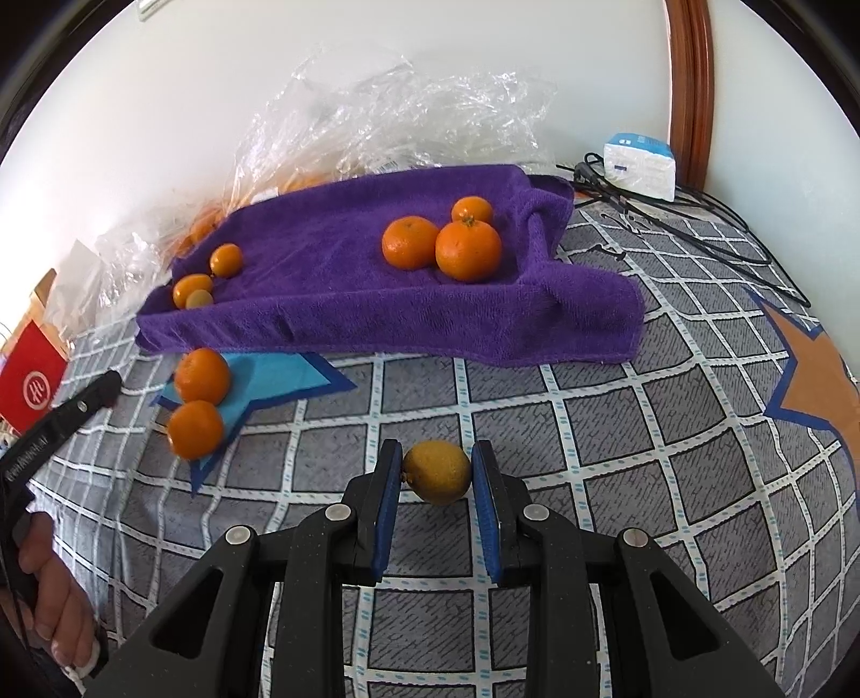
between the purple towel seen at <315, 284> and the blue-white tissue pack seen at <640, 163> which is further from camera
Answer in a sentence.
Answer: For the purple towel seen at <315, 284> versus the blue-white tissue pack seen at <640, 163>, the deeper object is the blue-white tissue pack.
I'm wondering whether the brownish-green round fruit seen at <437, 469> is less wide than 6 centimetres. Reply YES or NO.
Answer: YES
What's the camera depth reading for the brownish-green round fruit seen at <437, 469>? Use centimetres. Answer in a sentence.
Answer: The brownish-green round fruit seen at <437, 469> appears at a camera distance of 10.7 centimetres.
